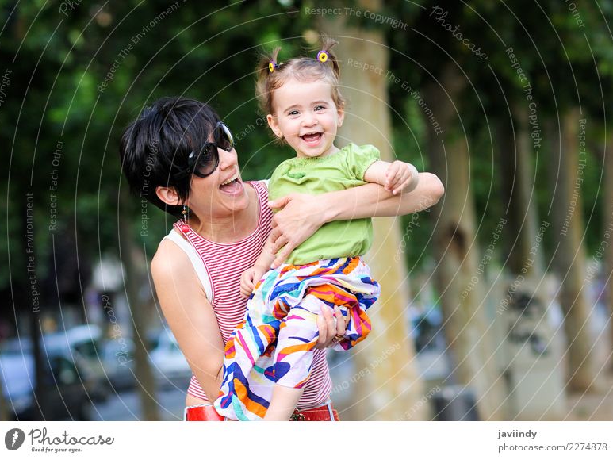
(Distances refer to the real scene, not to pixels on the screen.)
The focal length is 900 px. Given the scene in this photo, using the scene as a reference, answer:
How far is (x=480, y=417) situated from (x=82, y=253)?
17364mm

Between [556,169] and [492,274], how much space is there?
3193 mm

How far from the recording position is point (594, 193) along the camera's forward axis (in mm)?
24207

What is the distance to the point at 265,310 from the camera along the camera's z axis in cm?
337

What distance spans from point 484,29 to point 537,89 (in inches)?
71.8

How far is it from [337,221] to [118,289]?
90.6 ft

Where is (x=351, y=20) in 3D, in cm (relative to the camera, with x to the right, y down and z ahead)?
(44, -202, 870)

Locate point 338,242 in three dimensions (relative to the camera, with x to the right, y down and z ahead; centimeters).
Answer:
(12, 5, 339)

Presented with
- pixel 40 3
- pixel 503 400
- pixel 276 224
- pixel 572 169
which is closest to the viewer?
pixel 276 224

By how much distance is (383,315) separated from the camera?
31.5ft

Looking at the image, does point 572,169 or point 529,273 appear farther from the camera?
point 572,169

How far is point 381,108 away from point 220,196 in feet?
20.1

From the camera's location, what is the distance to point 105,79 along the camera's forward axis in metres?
10.5

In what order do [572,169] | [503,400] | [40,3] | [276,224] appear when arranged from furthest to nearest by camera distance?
[572,169] → [503,400] → [40,3] → [276,224]

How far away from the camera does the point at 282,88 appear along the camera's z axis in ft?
11.0

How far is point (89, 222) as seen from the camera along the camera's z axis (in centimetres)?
2420

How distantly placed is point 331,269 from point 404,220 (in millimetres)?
17261

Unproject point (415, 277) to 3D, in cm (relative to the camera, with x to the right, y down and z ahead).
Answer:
(448, 196, 3688)

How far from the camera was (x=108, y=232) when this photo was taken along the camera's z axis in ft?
81.1

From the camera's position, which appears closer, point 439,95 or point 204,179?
point 204,179

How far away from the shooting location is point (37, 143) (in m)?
12.0

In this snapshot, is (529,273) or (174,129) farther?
(529,273)

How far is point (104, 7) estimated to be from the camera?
11.1 metres
